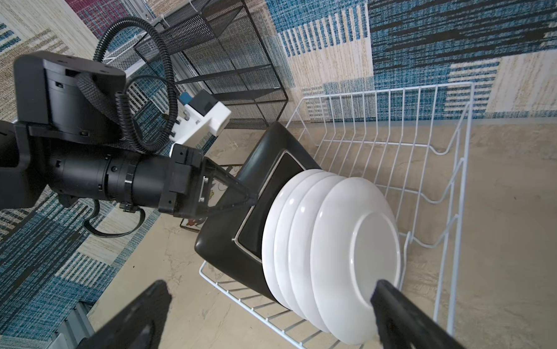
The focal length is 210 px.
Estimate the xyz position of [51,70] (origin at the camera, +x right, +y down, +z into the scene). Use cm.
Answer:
(-16.7, -7.1, 14.8)

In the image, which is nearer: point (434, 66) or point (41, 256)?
point (434, 66)

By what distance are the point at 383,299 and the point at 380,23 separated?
501 millimetres

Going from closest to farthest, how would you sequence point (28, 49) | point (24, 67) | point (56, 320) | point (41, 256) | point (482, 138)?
point (24, 67), point (482, 138), point (28, 49), point (41, 256), point (56, 320)

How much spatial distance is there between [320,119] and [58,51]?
0.73 metres

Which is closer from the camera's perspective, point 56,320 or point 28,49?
point 28,49

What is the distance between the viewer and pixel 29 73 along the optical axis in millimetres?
146

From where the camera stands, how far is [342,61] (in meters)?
0.52

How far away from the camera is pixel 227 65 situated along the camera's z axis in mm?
684

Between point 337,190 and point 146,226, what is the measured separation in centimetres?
73.9

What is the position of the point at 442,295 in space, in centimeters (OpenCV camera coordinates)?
(23.4, 16.1, 31.0)

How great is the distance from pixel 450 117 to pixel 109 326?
64.3cm

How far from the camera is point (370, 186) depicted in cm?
30.9

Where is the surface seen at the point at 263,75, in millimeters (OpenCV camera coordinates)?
(-46, -269, 611)

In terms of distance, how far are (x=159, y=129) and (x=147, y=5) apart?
353mm

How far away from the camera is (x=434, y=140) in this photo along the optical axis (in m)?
0.46

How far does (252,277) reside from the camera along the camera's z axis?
0.28 metres

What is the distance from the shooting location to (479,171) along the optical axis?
38.8 cm

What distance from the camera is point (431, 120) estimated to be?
0.50 meters

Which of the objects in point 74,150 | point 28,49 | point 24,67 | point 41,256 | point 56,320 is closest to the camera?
point 24,67

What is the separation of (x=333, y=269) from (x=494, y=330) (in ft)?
0.74

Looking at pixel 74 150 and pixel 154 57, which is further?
pixel 154 57

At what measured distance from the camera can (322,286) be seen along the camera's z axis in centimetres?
23.6
